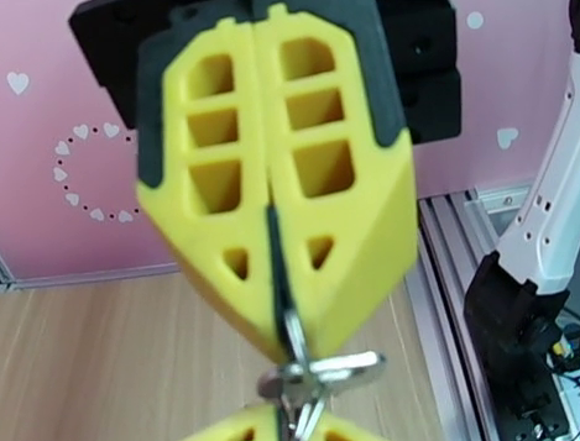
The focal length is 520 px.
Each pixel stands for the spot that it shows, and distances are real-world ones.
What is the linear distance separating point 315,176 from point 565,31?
2.167ft

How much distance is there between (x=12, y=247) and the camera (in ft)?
2.647

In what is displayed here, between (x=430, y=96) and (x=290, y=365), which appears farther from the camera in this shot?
(x=430, y=96)

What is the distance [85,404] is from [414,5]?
584 mm

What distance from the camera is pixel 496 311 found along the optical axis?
1.368 feet

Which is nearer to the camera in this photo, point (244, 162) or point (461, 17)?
point (244, 162)

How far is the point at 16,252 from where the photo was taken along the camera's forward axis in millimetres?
814

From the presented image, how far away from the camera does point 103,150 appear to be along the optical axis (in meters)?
0.691

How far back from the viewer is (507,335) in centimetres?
40.5

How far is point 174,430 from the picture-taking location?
51.6cm

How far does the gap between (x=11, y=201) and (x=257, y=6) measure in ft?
2.549

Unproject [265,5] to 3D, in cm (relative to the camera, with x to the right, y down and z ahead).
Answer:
(-0.6, -4.8, 11.0)

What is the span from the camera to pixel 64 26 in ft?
1.911

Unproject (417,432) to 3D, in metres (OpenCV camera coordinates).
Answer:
(0.122, 0.208, 0.460)

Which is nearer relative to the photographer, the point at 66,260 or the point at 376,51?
the point at 376,51

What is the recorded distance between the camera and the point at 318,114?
10.1 cm

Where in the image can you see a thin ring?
[344,362]

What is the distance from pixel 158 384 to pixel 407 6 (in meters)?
0.537
